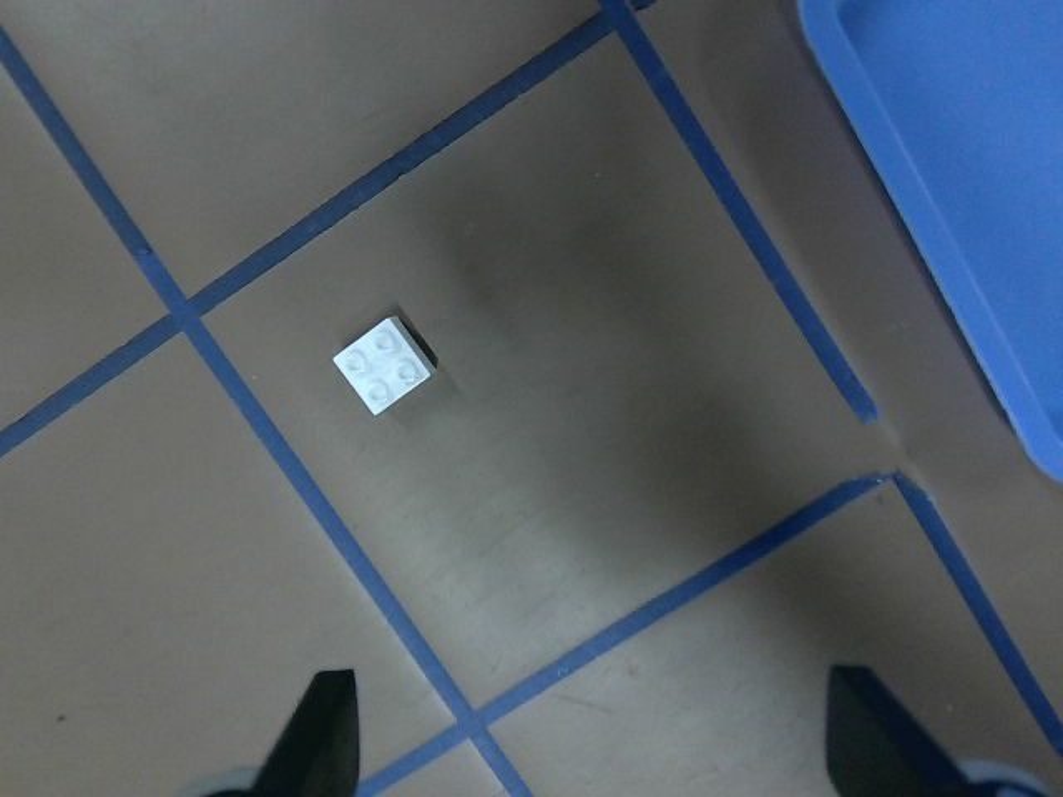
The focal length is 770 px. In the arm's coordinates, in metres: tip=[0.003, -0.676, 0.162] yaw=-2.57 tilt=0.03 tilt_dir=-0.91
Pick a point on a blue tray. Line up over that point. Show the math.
Blue tray: pixel (947, 83)
Where the gripper would land: (569, 505)
Offset right in the picture: about 0.153 m
Offset up in the picture: about 0.167 m
Picture right, in the arm's axes = (cos(yaw), sin(yaw)) = (cos(-2.57), sin(-2.57)) = (-0.841, -0.541)
Picture up, in the arm's axes = (-sin(yaw), cos(yaw)) = (0.541, -0.841)
Move = offset right * picture right + offset up * picture up = 0.153 * (-0.841, -0.541) + 0.167 * (0.541, -0.841) = (-0.038, -0.223) m
Goal = tip + move = (0.003, -0.676) + (-0.038, -0.223) = (-0.035, -0.899) m
Distance to move = sqrt((-0.038)^2 + (-0.223)^2) = 0.226 m
Lined up before the move (within 0.02 m)? 0.226 >= 0.02, so no
